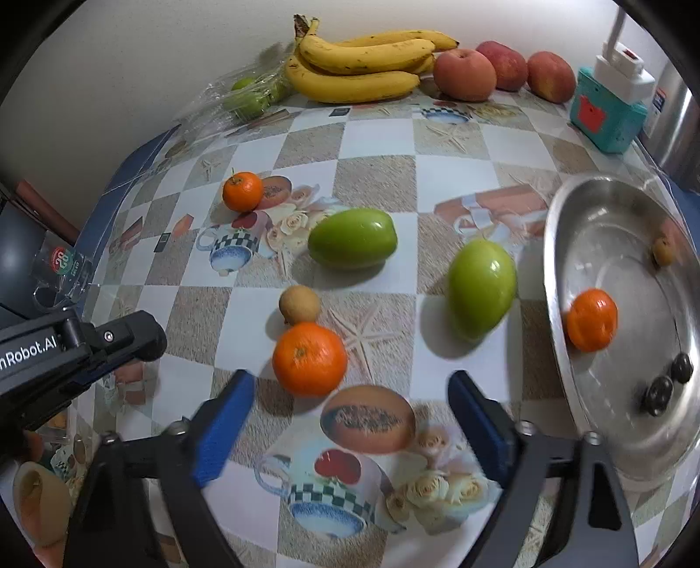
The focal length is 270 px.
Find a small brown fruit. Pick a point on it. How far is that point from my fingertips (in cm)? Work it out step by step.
Where the fingertips would meet: at (350, 374), depth ~ 12.9 cm
Small brown fruit: at (300, 304), depth ~ 15.0 cm
Ahead = object depth - fingertip depth = 15.0 - 12.9 = 2.1 cm
Right of the fingertips ~ -2.8 cm
Down from the fingertips ~ -3.4 cm
Distance = sqrt(ahead**2 + right**2 + down**2) = sqrt(2.1**2 + (-2.8)**2 + (-3.4)**2) = 4.9 cm
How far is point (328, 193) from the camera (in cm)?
20.5
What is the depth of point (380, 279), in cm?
16.9
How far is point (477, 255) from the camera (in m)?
0.125
